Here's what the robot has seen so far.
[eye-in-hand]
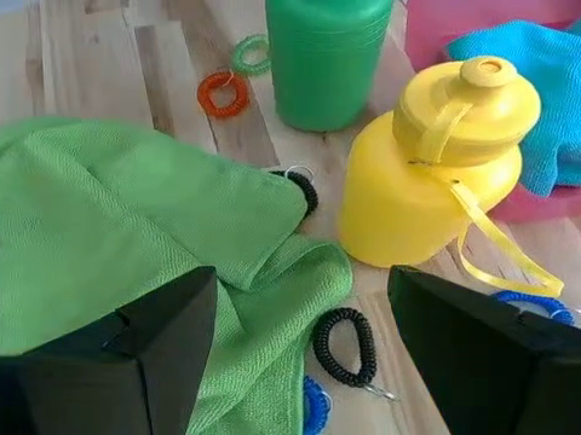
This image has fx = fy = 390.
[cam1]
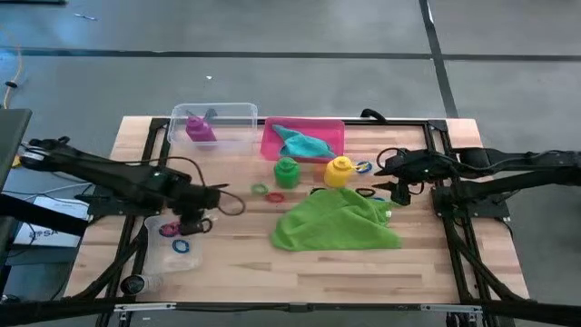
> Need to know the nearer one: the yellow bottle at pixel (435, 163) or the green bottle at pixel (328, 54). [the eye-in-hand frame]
yellow bottle
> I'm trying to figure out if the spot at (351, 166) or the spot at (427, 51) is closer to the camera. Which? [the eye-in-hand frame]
spot at (351, 166)
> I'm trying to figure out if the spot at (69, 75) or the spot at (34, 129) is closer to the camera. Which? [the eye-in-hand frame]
spot at (34, 129)
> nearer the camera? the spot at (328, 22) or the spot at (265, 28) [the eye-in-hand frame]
spot at (328, 22)
